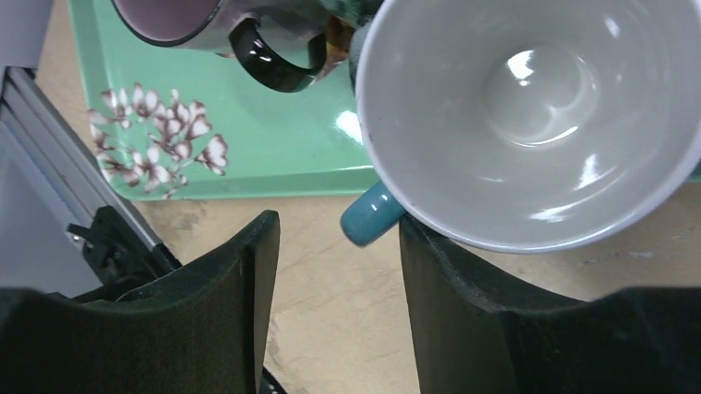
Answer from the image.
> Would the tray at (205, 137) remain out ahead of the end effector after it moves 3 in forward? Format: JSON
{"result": true}
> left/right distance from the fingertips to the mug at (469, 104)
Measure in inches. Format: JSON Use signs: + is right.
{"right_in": 1.5}
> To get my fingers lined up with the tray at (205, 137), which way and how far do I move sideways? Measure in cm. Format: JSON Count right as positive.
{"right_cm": -9.9}
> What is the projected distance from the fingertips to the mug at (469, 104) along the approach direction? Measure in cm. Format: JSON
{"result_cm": 0.6}
